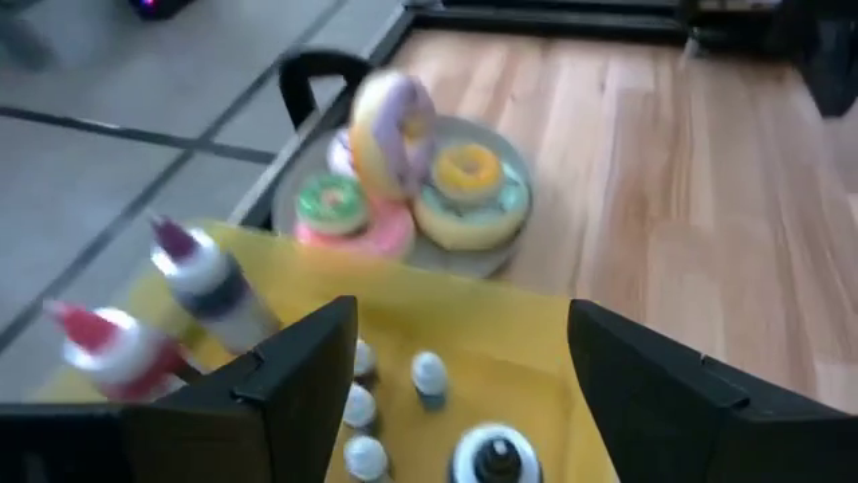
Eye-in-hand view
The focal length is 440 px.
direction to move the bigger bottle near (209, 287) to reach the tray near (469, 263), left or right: right
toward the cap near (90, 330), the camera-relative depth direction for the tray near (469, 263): closer
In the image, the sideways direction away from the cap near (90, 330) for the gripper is right.
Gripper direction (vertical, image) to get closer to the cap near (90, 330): down.
